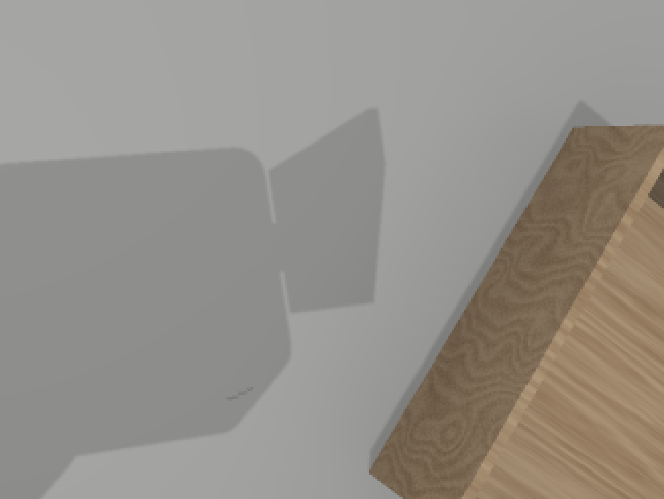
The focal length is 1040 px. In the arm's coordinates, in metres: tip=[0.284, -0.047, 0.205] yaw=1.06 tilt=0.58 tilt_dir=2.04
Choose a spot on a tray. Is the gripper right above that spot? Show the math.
Tray: pixel (650, 412)
Where the gripper would land: (171, 240)
Gap right in the picture ≈ 0.123 m
Gap up in the picture ≈ -0.047 m
Picture right, in the arm's axes = (cos(yaw), sin(yaw)) = (cos(1.06), sin(1.06)) = (0.489, 0.872)
Picture up, in the arm's axes = (-sin(yaw), cos(yaw)) = (-0.872, 0.489)
Move = gap right × picture right + gap up × picture up = 0.123 × (0.489, 0.872) + (-0.047) × (-0.872, 0.489) = (0.101, 0.084) m
New position = tip + move = (0.284, -0.047) + (0.101, 0.084) = (0.385, 0.037) m
Length of the move = √(0.101² + 0.084²) = 0.131 m
Lined up (within 0.02 m)? 0.131 ≥ 0.02, so no
